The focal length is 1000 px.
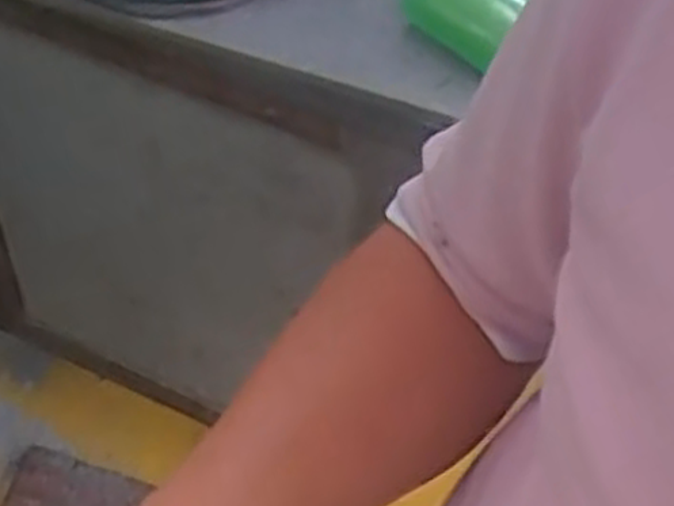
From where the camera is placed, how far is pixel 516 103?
14.57 inches

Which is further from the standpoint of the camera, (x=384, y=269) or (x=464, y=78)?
(x=464, y=78)

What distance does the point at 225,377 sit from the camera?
3.753 feet

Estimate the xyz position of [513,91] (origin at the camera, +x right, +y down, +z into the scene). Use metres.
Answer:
(0.064, -0.060, 0.373)

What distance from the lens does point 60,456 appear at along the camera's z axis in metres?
1.486

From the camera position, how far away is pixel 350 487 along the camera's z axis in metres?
0.424

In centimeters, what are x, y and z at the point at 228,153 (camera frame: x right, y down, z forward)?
(-9.3, -8.5, 84.7)

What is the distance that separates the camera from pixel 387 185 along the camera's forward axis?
0.758 meters

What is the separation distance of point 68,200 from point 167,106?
19.6 centimetres

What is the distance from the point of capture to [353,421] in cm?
42.4

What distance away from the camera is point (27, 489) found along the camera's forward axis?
1453 mm

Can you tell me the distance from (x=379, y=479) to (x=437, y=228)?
0.362 feet

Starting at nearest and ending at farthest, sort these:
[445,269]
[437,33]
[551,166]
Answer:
[551,166]
[445,269]
[437,33]

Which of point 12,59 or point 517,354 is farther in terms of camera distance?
point 12,59

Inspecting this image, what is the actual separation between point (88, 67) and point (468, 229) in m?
0.500

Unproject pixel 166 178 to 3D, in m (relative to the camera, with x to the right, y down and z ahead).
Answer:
(-0.158, -0.069, 0.912)

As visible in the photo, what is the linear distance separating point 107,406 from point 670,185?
4.701ft

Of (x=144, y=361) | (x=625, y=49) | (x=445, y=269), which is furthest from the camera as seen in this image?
(x=144, y=361)

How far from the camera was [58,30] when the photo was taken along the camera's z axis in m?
0.788

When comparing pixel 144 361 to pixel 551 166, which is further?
pixel 144 361

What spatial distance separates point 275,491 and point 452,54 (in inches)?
15.94

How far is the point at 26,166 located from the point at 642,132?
0.774 metres

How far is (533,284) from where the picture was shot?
39.6cm
